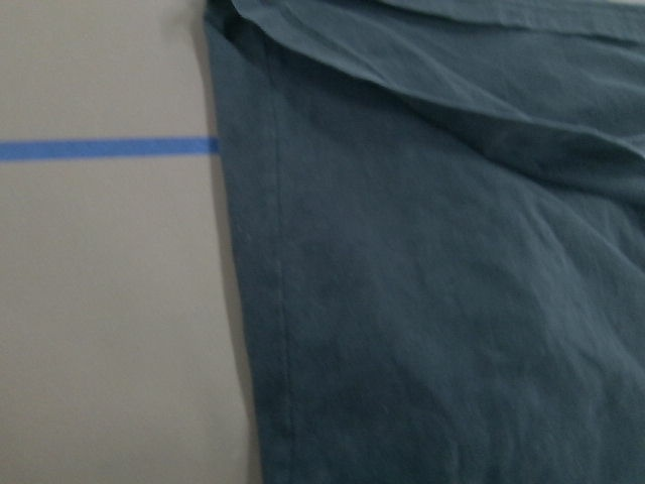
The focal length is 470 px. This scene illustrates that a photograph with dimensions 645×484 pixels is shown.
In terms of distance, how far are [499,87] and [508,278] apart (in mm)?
124

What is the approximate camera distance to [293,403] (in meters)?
0.19

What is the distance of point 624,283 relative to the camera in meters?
0.26

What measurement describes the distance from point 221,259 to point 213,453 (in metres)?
0.08

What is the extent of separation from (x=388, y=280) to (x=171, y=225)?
0.10m

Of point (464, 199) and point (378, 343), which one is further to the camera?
point (464, 199)

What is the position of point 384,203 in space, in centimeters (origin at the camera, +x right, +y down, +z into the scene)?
(3.1, -2.1, 23.8)

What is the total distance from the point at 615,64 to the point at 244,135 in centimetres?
26.7

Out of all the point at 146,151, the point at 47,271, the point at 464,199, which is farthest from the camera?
the point at 464,199

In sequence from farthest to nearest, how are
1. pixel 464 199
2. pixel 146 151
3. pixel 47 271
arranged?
1. pixel 464 199
2. pixel 146 151
3. pixel 47 271

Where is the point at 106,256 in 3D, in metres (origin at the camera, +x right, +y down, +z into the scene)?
(-0.089, 0.005, 0.193)

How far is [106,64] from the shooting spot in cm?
22.6

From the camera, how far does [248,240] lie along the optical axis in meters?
0.21

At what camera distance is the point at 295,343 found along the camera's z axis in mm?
198

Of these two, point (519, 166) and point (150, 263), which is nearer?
point (150, 263)

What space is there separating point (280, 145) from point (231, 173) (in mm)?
30

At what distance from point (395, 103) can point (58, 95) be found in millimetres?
169

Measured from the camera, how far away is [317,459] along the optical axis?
18.6cm

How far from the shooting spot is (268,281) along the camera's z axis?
0.20m

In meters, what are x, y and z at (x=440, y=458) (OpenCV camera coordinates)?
(0.049, 0.089, 0.194)

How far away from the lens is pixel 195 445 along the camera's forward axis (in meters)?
0.17

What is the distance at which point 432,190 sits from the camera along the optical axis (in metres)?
0.25

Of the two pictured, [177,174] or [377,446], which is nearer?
[377,446]
